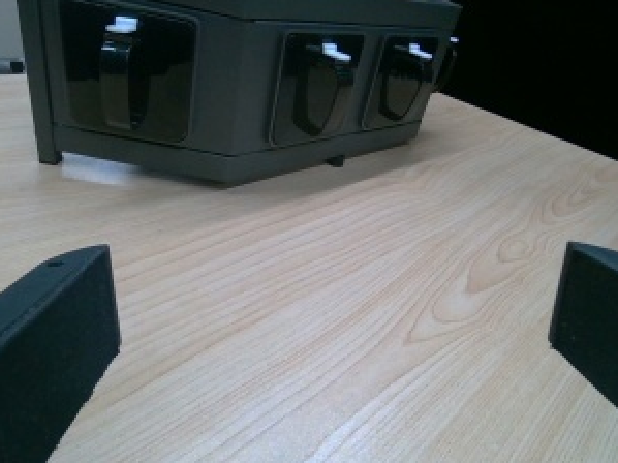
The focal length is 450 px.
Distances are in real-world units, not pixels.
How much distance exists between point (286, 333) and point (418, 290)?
99 millimetres

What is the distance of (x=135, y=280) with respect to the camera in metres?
0.24

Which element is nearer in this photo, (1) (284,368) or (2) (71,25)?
(1) (284,368)

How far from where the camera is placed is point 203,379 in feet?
0.65

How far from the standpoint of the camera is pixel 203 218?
0.31m

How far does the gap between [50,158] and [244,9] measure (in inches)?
7.22

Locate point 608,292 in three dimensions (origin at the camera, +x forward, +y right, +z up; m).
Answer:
(0.087, 0.056, -0.011)

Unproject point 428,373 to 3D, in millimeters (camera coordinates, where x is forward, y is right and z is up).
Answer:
(229, 60, -71)

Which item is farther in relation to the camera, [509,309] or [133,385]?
[509,309]

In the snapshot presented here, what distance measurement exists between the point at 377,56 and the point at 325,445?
312 millimetres

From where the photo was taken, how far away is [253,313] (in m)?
0.24

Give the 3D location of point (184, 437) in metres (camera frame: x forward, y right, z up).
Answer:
(0.172, -0.048, -0.080)

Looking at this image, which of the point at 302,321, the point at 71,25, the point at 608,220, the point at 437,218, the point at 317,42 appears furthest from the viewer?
the point at 608,220

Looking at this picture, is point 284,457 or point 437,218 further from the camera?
point 437,218

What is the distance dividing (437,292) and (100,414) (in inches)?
8.00

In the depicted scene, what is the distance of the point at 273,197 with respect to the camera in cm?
35.5

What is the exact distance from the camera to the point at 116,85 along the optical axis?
0.894 ft

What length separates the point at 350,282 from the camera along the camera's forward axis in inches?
11.04

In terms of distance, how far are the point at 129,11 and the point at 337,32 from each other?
5.70 inches

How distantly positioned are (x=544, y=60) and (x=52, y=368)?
3.508 feet

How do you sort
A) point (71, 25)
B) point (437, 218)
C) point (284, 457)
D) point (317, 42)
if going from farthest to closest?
point (437, 218) → point (317, 42) → point (71, 25) → point (284, 457)

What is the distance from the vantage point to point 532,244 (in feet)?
1.20

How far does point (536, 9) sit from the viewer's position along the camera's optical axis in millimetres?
933
